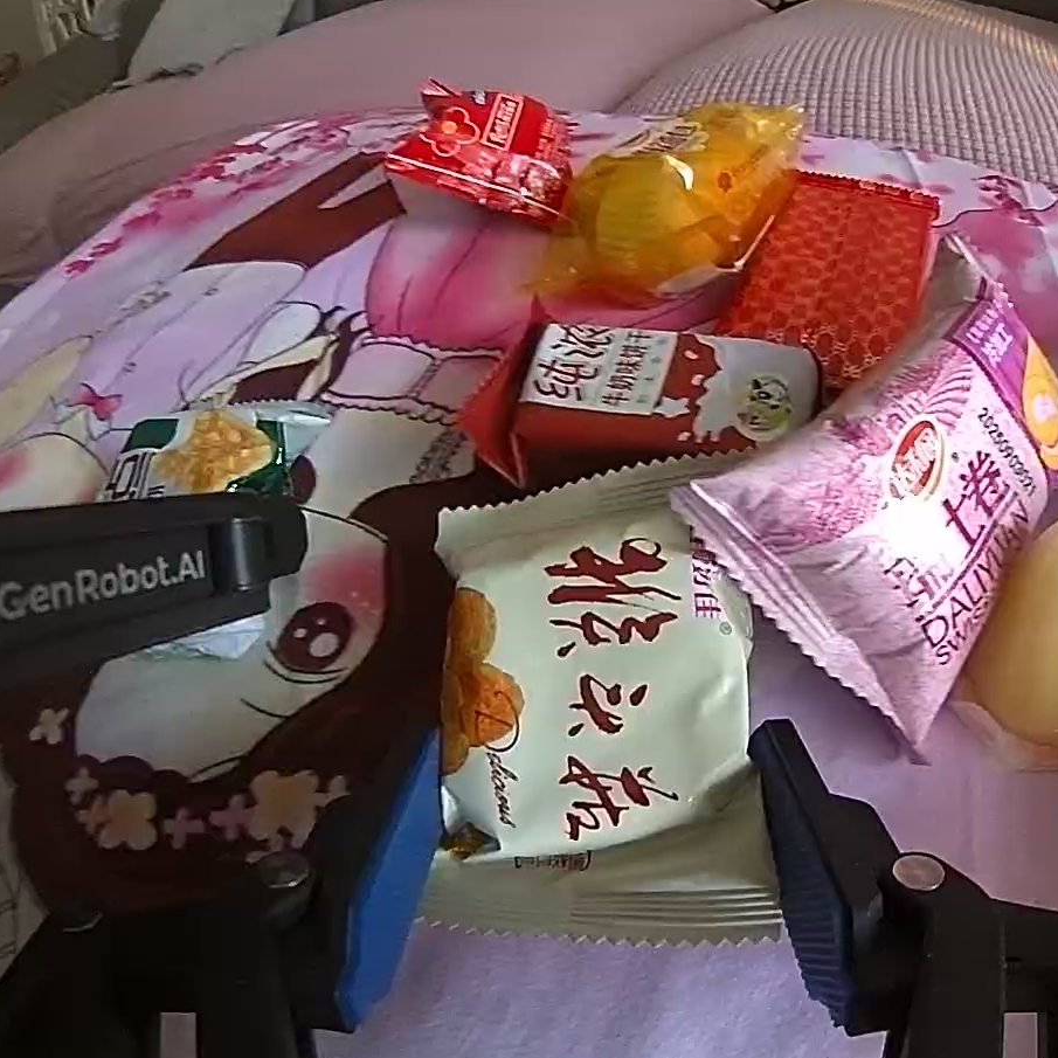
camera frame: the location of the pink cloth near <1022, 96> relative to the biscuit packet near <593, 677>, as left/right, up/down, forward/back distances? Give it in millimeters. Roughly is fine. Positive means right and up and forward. (255, 286, 196)
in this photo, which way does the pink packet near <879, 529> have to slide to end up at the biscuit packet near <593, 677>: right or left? left
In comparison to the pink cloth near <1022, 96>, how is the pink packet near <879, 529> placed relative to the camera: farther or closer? closer
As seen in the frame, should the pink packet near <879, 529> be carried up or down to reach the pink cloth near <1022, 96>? up
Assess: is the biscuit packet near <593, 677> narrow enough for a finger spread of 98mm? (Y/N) Y
